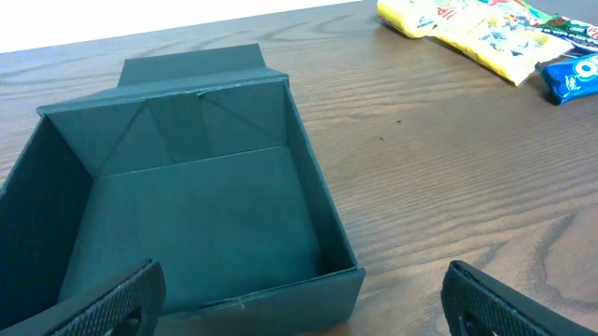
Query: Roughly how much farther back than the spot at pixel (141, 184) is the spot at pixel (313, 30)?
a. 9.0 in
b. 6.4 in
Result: a.
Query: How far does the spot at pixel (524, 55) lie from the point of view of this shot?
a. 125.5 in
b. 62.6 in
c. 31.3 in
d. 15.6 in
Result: d.
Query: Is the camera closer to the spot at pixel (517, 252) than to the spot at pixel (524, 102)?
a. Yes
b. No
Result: a.
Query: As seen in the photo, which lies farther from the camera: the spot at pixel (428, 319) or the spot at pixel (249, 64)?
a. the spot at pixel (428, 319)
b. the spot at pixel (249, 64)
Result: b.
